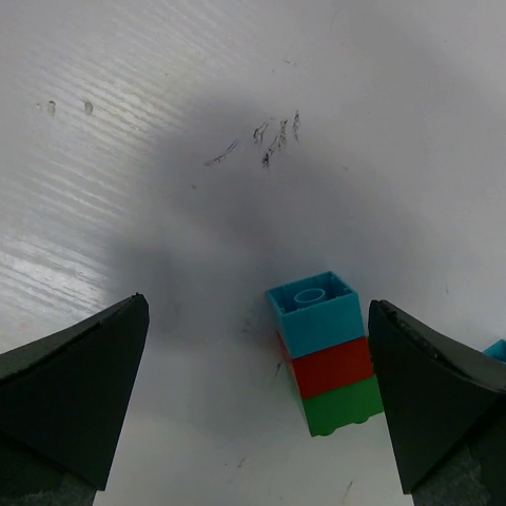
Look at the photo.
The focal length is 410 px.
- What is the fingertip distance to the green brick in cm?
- 6.2 centimetres.
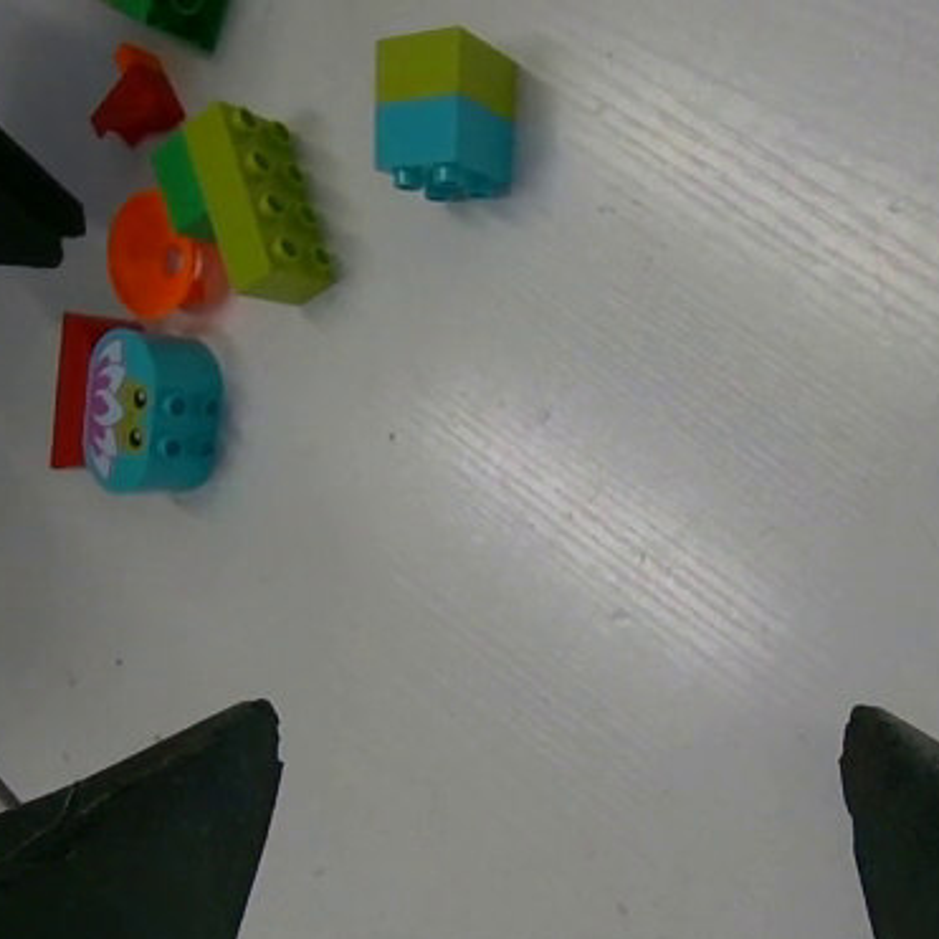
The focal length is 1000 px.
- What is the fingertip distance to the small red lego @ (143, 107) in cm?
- 35.1 centimetres.
